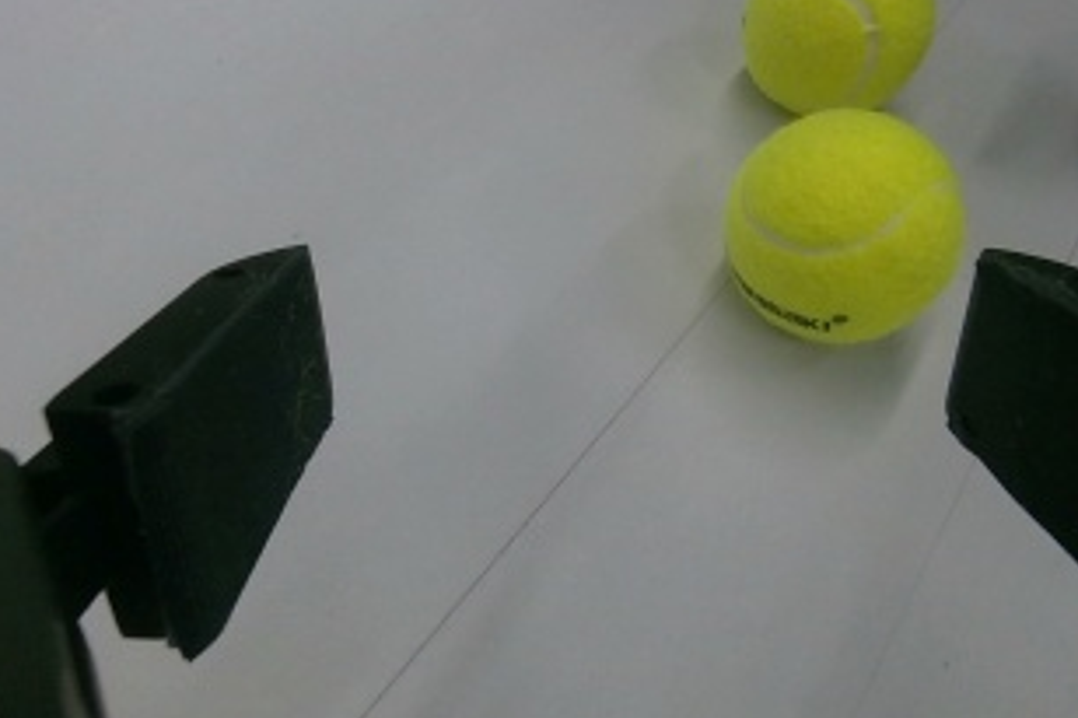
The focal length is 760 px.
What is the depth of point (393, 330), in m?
0.22
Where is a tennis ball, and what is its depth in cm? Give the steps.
Location: (845, 229)
Edges: (726, 225), (964, 225)
Apparent span = 964 - 726 = 238 px
Actual span ≈ 6.3 cm
Distance = focal length * actual span / apparent span = 760 * 6.3 / 238 = 20.1 cm
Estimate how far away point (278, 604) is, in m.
0.18
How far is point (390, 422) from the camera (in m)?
0.20
